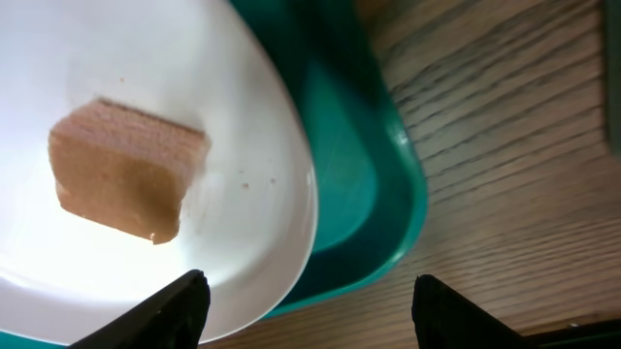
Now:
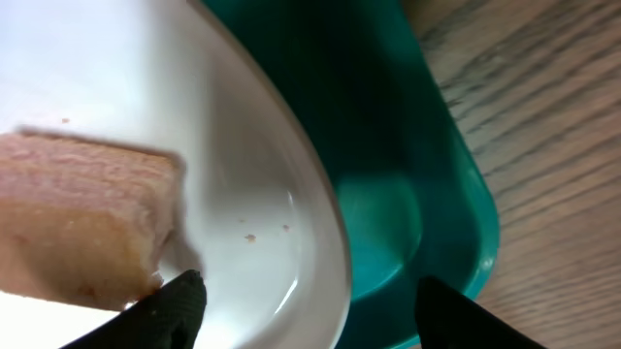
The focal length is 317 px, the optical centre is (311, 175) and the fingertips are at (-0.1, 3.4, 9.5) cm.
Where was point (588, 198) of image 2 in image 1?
[507, 181]
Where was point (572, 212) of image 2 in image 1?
[497, 192]
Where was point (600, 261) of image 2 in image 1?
[517, 234]
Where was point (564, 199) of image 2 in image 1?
[490, 181]
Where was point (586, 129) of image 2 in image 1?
[504, 128]
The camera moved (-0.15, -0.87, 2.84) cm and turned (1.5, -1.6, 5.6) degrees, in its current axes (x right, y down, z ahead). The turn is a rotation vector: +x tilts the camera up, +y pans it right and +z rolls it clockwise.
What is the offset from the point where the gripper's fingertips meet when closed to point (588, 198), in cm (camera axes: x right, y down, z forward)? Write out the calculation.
In image 1: (507, 181)
Lens distortion: small
Without the rotation = (507, 181) rotated by (-1.5, 1.6, -5.6) degrees = (520, 170)
Parallax in x = 520 - 588 = -68 px
Pixels from centre = 520 - 311 = 209 px
Depth = (focal length · move right - pixels from centre · move ahead) / parallax = (317 · (-0.15) - 209 · 2.84) / (-68) = (-47.55 - 593.56) / (-68) = -641.11 / (-68) = 9.4 cm
Right of the camera ≈ 8.4 cm
Down from the camera ≈ 0.7 cm
From the fingertips = (right, down, depth) - fingertips = (8.4, 0.7, 9.4) - (-0.1, 3.4, 9.5) = (8.5, -2.7, -0.1) cm
Would the fingertips close on that exact spot? no
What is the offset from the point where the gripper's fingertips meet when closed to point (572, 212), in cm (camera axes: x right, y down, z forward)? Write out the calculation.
In image 1: (497, 192)
Lens distortion: small
Without the rotation = (497, 192) rotated by (-1.5, 1.6, -5.6) degrees = (510, 182)
Parallax in x = 510 - 572 = -62 px
Pixels from centre = 510 - 311 = 199 px
Depth = (focal length · move right - pixels from centre · move ahead) / parallax = (317 · (-0.15) - 199 · 2.84) / (-62) = (-47.55 - 565.16) / (-62) = -612.71 / (-62) = 9.9 cm
Right of the camera ≈ 8.3 cm
Down from the camera ≈ 1.2 cm
From the fingertips = (right, down, depth) - fingertips = (8.3, 1.2, 9.9) - (-0.1, 3.4, 9.5) = (8.4, -2.2, 0.4) cm
Would the fingertips close on that exact spot? no
